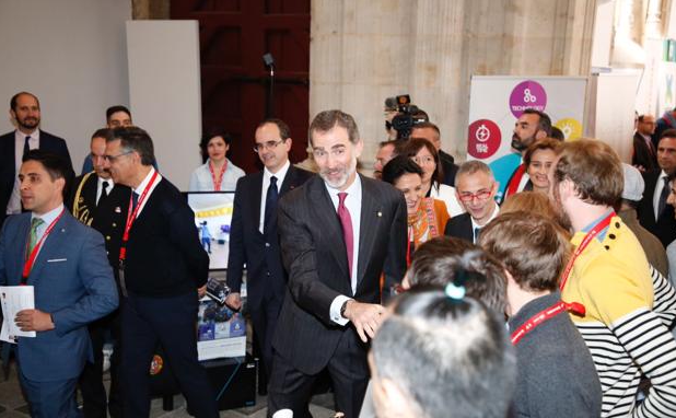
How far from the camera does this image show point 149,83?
6952 millimetres

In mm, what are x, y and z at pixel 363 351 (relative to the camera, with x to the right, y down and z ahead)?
(115, 640, 2760)

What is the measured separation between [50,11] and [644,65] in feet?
33.3

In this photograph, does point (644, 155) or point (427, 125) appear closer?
point (427, 125)

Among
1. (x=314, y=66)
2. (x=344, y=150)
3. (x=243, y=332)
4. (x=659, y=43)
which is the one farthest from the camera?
(x=659, y=43)

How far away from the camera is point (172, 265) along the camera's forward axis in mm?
3326

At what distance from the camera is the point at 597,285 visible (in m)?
1.90

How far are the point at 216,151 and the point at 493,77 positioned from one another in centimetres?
265

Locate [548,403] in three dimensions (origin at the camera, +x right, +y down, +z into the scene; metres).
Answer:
(0.55, 0.50, 1.60)

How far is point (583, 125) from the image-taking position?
5.88 meters

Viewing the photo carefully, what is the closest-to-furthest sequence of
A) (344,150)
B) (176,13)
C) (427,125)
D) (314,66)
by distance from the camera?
(344,150)
(427,125)
(314,66)
(176,13)

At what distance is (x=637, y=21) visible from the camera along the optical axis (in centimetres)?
1177

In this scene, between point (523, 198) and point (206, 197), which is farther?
point (206, 197)

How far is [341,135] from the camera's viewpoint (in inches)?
106

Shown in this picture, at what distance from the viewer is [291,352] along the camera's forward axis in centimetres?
271

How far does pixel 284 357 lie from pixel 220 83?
5.81 meters

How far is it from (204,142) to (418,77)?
2.19 metres

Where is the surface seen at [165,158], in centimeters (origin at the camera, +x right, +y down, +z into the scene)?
(-198, -58, 706)

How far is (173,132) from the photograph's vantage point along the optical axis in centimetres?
701

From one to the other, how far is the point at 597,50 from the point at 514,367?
8775mm

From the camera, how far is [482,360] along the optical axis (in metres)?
1.10

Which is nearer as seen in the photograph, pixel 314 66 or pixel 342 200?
pixel 342 200

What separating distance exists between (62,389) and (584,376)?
241cm
